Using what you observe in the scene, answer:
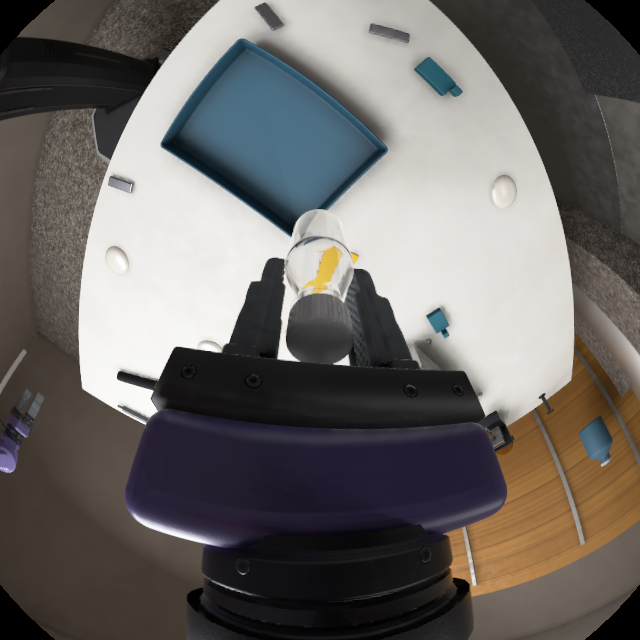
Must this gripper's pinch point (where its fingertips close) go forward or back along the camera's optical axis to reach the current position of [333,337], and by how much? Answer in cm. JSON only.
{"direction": "back", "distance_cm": 6.1}

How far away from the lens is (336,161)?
0.864 feet

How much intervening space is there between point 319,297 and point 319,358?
0.94 inches

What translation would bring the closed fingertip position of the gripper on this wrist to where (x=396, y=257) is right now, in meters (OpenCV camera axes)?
(0.117, -0.071, 0.202)

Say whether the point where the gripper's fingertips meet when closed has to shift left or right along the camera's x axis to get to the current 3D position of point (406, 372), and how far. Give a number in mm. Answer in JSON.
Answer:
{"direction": "right", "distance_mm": 29}

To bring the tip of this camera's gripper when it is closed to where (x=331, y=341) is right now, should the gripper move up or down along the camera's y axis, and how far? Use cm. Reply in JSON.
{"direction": "down", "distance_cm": 3.1}

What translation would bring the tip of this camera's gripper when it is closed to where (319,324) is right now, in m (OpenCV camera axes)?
(0.002, 0.024, -0.064)

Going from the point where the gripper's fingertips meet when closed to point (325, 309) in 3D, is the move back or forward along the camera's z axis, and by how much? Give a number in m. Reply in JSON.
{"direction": "back", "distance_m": 0.063}

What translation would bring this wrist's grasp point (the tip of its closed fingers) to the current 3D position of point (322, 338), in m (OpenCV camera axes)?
(0.003, 0.029, -0.060)

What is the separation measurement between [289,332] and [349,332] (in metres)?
0.02

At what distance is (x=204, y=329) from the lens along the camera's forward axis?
0.43 meters

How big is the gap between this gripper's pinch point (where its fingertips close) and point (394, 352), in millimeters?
76

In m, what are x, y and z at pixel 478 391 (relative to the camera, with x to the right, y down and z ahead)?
(0.473, 0.213, 0.623)

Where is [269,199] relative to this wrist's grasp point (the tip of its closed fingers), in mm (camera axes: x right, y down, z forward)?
(-62, -132, 139)

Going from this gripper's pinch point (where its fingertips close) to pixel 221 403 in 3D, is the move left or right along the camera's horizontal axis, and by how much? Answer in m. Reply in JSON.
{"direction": "left", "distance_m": 0.021}

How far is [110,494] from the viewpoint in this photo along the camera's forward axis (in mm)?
1167

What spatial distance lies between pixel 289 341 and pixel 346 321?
22mm

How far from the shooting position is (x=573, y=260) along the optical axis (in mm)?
764

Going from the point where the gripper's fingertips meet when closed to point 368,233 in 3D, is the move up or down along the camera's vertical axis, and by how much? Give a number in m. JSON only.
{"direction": "up", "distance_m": 0.098}

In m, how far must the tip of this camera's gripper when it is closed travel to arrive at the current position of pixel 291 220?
0.20
